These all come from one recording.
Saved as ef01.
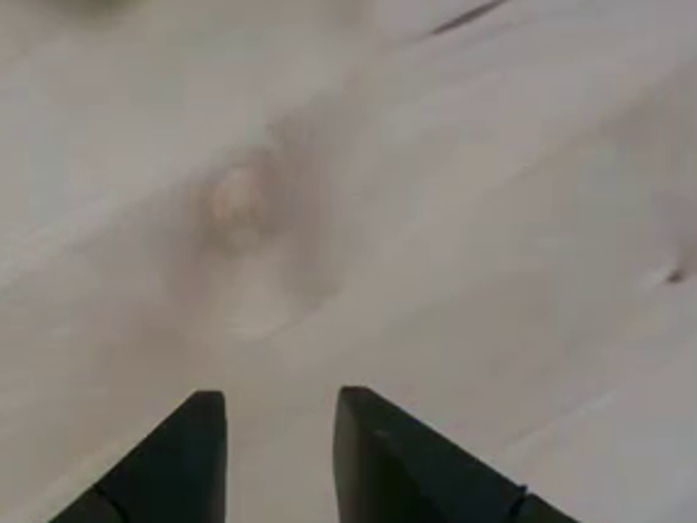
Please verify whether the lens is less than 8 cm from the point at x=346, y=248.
no

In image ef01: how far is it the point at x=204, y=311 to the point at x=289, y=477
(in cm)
5 cm

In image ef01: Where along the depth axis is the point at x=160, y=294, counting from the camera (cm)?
19 cm

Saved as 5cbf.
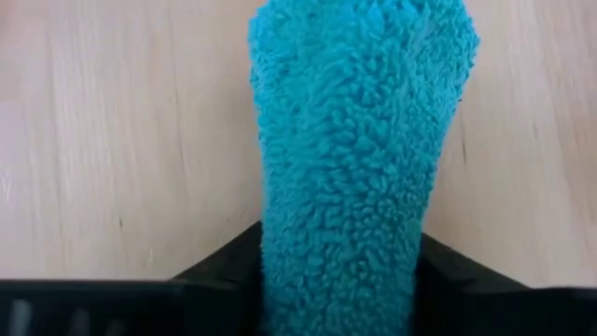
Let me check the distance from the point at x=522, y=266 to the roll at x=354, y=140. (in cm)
9 cm

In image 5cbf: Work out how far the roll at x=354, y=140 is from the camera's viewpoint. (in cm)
7 cm

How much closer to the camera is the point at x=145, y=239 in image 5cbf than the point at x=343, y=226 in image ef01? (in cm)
9 cm

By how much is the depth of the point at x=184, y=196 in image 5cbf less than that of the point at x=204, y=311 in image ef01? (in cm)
8 cm

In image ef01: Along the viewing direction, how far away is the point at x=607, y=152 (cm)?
22 cm

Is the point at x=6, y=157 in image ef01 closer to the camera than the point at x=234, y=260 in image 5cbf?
no

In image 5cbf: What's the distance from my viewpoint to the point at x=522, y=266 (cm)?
11 cm

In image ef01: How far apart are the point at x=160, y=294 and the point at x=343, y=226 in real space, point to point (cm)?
5 cm

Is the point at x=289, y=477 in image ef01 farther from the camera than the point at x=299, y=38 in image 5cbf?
yes

